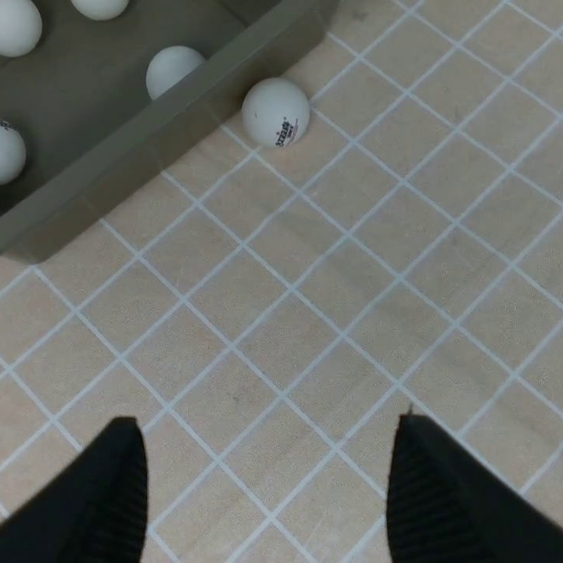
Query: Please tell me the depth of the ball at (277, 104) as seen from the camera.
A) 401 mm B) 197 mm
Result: A
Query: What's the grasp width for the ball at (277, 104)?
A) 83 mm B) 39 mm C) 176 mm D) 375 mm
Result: B
